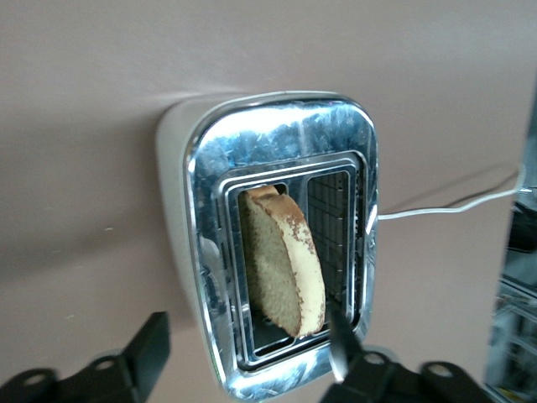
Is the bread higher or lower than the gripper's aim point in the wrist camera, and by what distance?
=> Up by 2.1 cm.
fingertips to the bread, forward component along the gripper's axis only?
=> 3.4 cm.
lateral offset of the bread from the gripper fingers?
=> Right by 1.8 cm.
